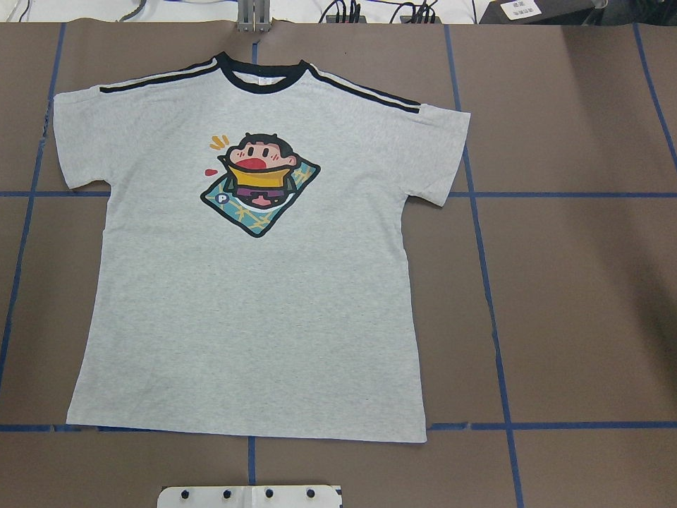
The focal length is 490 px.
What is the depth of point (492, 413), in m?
0.766
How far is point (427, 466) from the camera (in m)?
0.739
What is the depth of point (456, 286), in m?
0.842
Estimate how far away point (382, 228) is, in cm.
87.2
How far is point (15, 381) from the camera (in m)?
0.779
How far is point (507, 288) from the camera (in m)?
0.839
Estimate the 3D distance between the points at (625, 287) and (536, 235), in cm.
16.5
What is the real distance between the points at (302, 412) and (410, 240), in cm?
34.9
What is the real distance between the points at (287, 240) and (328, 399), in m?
0.272
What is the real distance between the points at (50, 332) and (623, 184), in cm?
104.7
